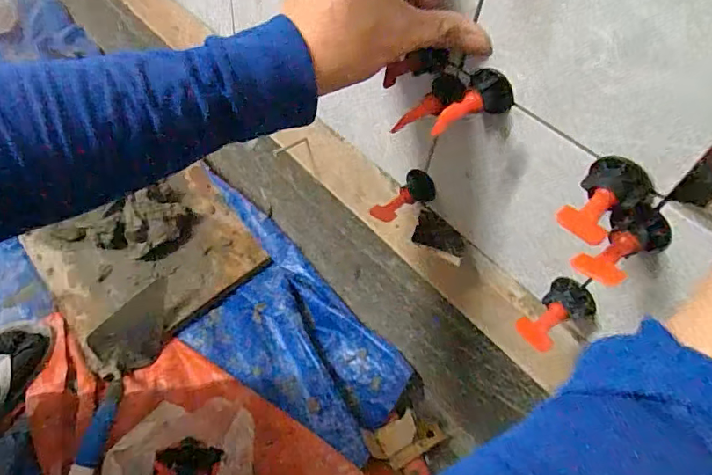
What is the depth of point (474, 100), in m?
0.310
